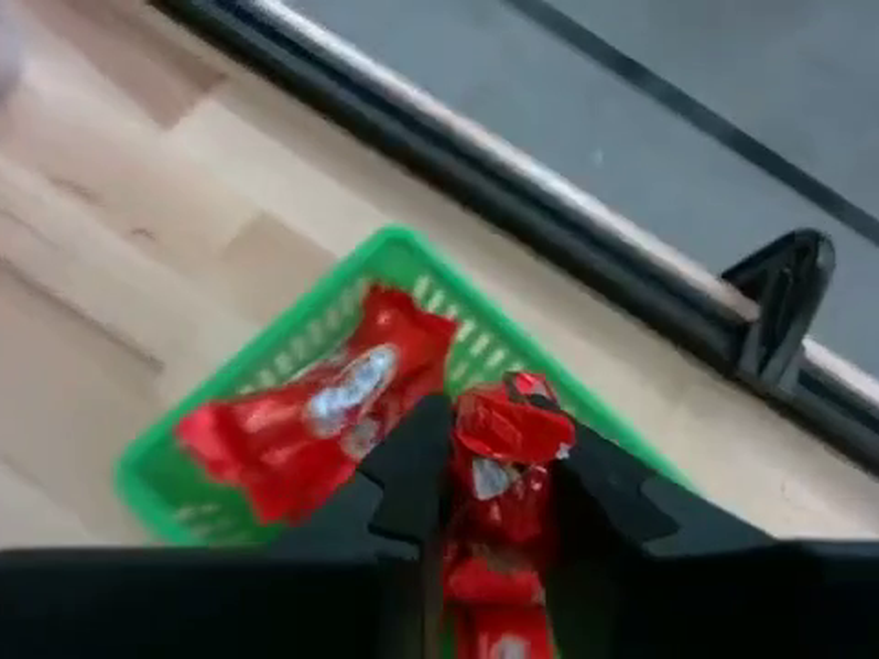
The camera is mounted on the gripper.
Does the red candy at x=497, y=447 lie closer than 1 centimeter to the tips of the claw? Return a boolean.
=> False
